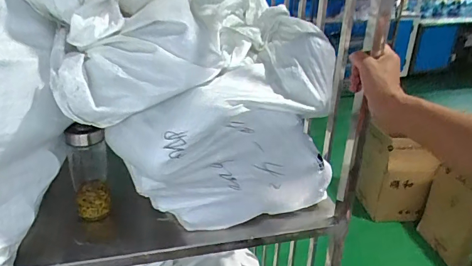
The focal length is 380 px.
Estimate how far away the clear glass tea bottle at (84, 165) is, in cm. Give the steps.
Edge pixels: (82, 124), (96, 220)
Actual size ~ 19.3 cm
Size in pixels = sqrt((96 - 82)**2 + (220 - 124)**2) = 97 px
Distance = focal length * actual size / size in pixels = 380 * 19.3 / 97 = 75.6 cm
